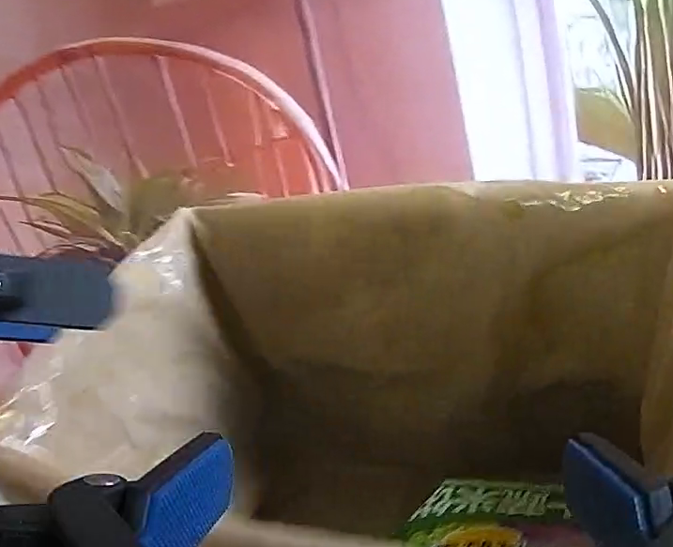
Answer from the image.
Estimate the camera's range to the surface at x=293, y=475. approx. 0.445 metres
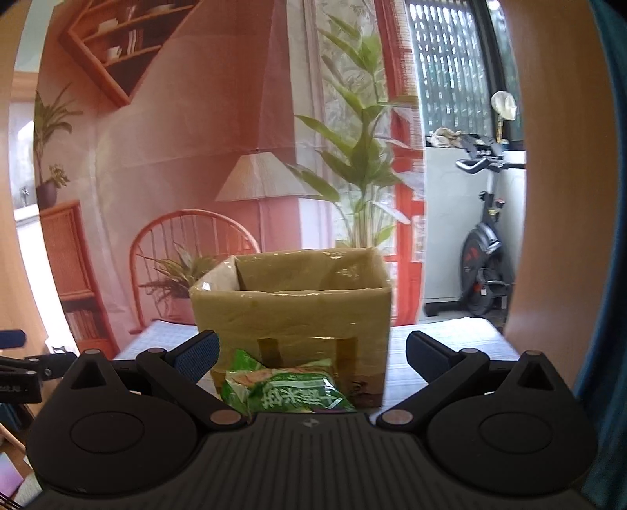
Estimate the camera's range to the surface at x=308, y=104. approx. 0.709 metres
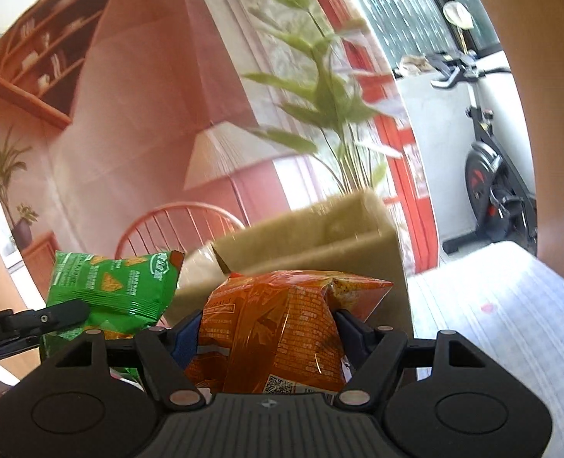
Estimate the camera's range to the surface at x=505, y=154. approx. 0.950 metres
